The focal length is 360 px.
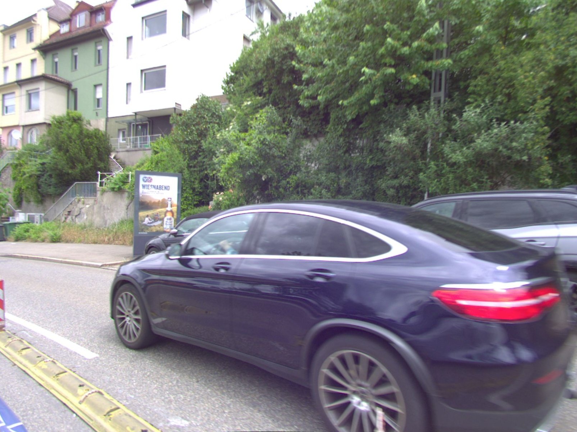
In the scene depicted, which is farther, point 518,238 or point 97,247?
point 97,247

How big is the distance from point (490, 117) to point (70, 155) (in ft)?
69.9

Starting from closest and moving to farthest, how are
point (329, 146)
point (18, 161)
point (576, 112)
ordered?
point (576, 112) → point (329, 146) → point (18, 161)

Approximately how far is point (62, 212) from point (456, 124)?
23.6 meters

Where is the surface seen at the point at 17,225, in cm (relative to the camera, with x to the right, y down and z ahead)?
(-1595, 54, 2035)

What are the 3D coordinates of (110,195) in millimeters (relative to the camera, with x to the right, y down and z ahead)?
(-9386, -1066, 18480)

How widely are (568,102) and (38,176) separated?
25774mm

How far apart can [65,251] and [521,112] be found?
1441 centimetres

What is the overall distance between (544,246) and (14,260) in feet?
49.6

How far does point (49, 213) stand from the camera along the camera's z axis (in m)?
23.3

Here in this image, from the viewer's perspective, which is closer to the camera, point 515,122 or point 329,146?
point 515,122

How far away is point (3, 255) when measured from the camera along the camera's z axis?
13.1 m

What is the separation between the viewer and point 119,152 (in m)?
24.9

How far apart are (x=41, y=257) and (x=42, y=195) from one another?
44.2 ft

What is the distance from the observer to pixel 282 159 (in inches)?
394

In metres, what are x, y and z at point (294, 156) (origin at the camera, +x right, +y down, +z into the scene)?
(0.16, -1.61, 9.94)

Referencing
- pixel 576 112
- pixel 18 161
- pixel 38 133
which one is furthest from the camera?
pixel 38 133

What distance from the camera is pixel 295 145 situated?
1010 cm

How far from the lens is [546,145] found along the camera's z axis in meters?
6.25

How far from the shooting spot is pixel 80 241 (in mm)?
16612

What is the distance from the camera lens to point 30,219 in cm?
2236

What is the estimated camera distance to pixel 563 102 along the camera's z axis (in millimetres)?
6428
